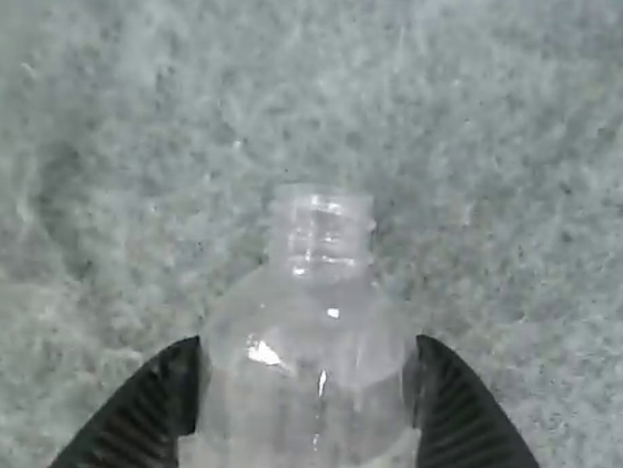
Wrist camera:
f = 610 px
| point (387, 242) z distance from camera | 4.8 inches |
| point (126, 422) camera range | 3.9 inches |
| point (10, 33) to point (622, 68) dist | 4.3 inches |
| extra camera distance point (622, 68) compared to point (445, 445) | 0.8 inches |
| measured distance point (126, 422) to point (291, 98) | 2.5 inches |
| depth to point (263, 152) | 4.6 inches |
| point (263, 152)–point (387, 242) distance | 1.2 inches |
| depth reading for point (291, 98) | 4.5 inches |
